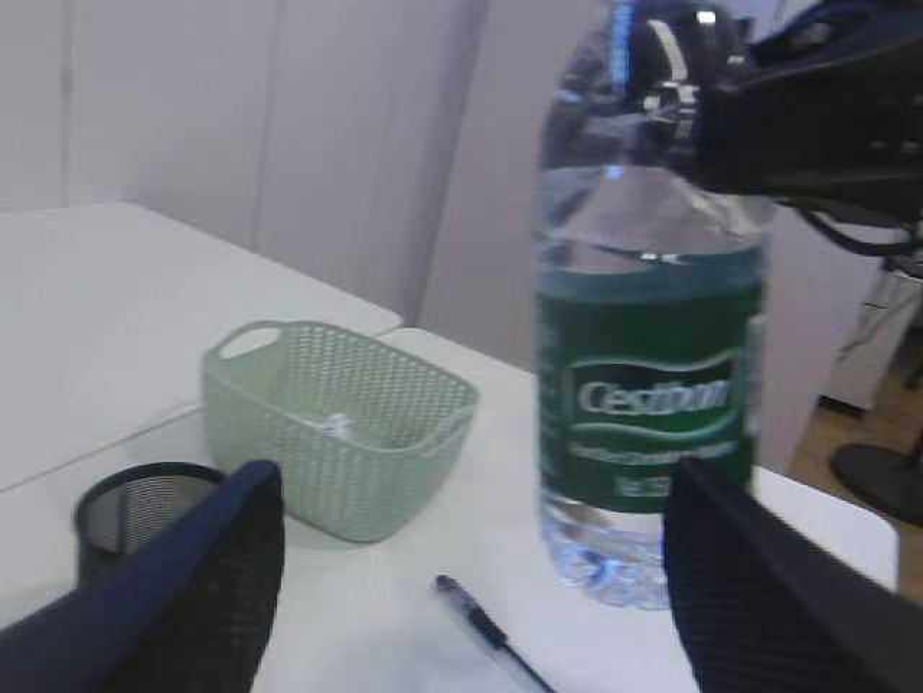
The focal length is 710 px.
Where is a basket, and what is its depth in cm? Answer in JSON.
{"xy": [364, 425], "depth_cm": 66.8}
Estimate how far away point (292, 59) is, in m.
1.338
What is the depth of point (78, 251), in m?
0.963
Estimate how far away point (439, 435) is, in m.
0.519
